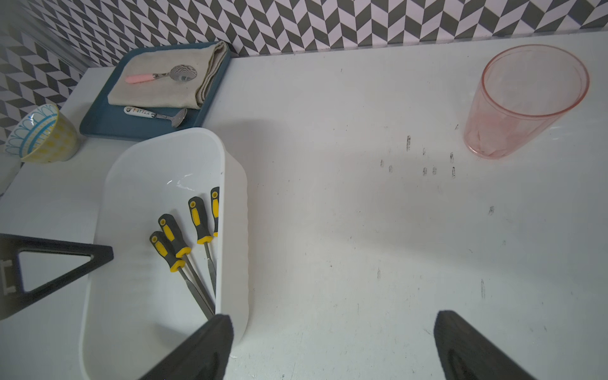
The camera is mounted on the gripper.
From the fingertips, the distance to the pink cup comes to 0.276 meters.
